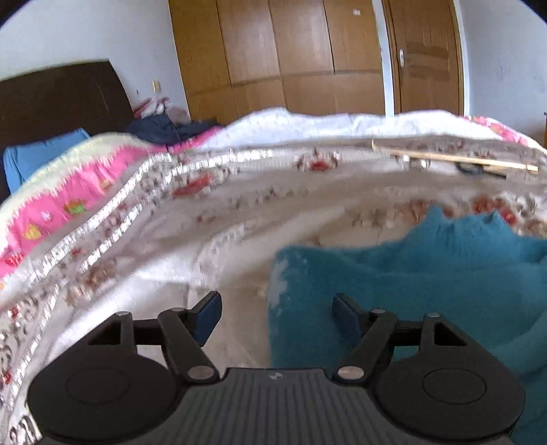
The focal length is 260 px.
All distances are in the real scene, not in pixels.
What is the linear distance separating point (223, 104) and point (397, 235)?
2.113m

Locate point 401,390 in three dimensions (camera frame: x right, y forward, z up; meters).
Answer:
(0.031, 0.048, -0.038)

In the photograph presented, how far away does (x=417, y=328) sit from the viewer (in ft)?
0.278

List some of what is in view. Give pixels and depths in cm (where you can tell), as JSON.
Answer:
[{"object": "long wooden stick", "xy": [451, 157], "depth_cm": 48.0}, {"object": "fuzzy teal garment", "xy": [410, 273], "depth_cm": 20.0}, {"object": "dark headboard", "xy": [58, 102]}, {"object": "floral bedspread", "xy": [239, 211], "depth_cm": 39.1}]

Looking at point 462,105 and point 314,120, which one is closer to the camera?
point 314,120

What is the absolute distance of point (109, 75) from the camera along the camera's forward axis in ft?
2.984

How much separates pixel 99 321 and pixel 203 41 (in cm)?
227.2

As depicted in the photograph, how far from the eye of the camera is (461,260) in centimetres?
20.0

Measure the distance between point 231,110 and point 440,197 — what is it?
2.034m

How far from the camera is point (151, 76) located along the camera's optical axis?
1.402 m

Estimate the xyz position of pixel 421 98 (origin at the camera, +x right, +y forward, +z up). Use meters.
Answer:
(1.581, 2.119, 1.504)

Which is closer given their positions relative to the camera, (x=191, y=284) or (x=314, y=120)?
(x=191, y=284)

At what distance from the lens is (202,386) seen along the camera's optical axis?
54 mm

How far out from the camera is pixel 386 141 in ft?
1.943

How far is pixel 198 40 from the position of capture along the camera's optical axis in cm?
160.7

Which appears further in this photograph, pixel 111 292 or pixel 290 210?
pixel 290 210

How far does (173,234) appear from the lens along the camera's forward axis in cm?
34.8

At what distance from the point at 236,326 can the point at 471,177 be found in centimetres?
53.3
